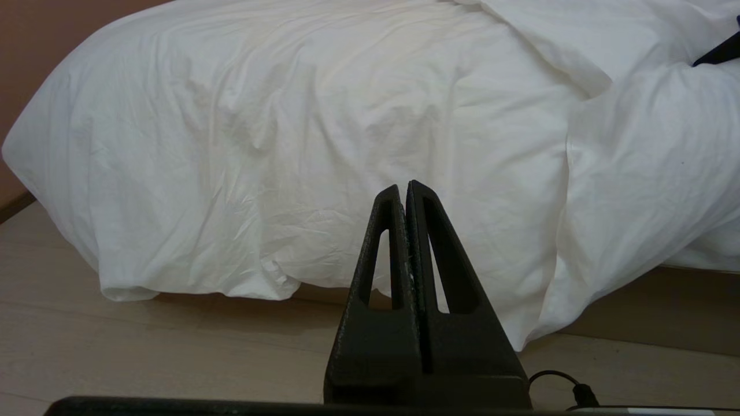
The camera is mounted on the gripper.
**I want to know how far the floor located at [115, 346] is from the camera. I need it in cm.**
84.4 centimeters or so.

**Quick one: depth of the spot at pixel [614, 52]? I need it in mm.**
Estimated at 433 millimeters.

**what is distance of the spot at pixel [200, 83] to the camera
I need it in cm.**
Depth: 55.7 centimeters.

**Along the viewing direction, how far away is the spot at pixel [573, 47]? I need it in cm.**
Roughly 44.4 centimeters from the viewpoint.

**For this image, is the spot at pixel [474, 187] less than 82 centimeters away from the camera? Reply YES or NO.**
YES

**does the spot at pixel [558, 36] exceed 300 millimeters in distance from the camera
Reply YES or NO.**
YES

